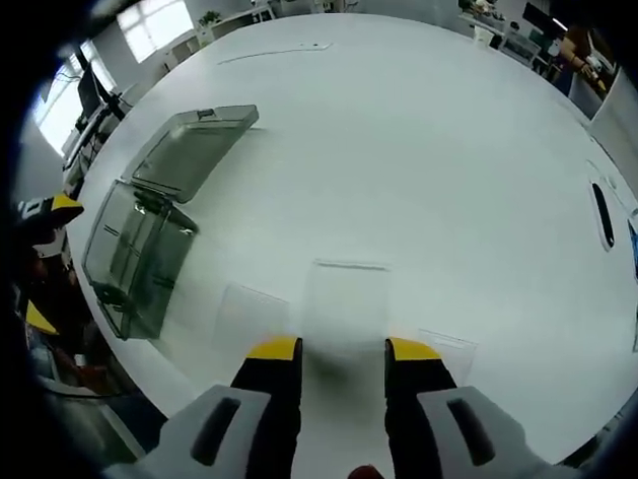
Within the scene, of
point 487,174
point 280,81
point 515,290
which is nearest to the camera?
point 515,290

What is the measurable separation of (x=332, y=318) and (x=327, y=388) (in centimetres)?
4.8

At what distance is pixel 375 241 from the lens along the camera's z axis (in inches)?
5.61

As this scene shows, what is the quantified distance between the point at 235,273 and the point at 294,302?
1.98 inches

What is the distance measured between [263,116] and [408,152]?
166mm

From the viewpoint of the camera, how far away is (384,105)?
0.645 feet

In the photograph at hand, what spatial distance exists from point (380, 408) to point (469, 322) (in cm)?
8.3

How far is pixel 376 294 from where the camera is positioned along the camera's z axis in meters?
0.130

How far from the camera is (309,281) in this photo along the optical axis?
5.48 inches

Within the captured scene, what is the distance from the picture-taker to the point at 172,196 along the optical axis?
13.5cm

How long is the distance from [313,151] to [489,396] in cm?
24.9

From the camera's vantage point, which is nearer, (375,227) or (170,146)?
(375,227)

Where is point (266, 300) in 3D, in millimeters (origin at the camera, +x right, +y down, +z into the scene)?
(-36, 41, 139)

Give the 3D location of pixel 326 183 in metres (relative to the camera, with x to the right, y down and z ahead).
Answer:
(0.005, -0.044, 0.165)

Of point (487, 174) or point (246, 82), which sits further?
point (246, 82)

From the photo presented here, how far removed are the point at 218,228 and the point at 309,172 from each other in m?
0.090

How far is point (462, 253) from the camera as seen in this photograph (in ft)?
0.424

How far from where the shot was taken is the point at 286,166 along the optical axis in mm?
178

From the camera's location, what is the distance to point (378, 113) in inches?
7.53

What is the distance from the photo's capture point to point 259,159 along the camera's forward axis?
7.35 inches

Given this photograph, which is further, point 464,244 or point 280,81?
point 280,81

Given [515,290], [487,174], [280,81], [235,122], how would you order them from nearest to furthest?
[515,290] < [487,174] < [235,122] < [280,81]

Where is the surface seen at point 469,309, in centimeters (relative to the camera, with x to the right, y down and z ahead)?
(10.2, 4.8, 11.4)
